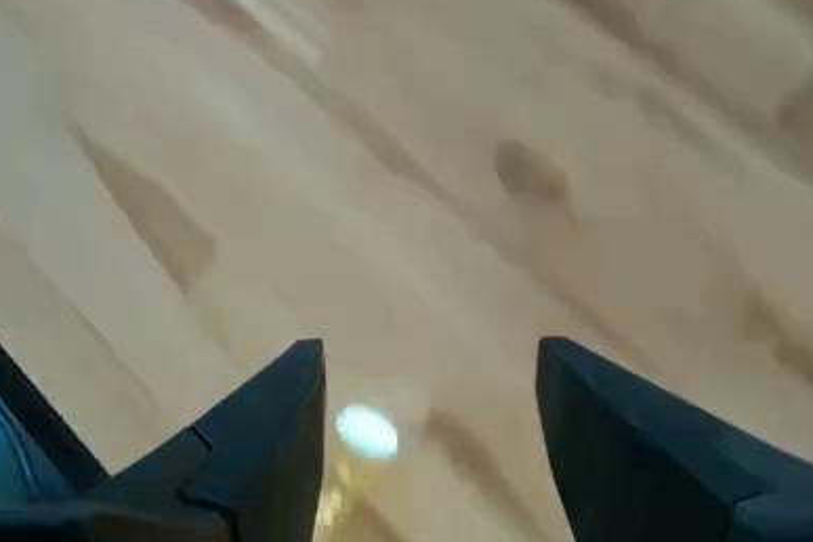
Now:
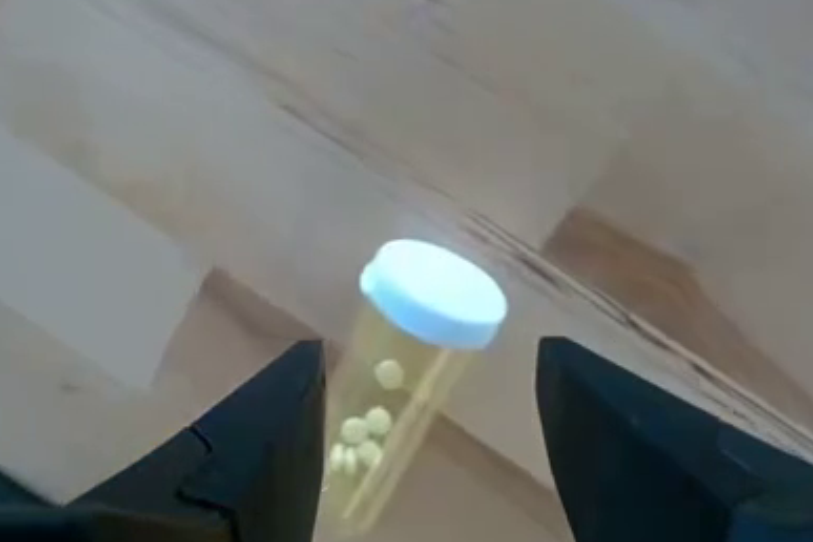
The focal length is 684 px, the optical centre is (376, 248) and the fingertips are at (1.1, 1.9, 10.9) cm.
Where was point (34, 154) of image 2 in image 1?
[205, 340]
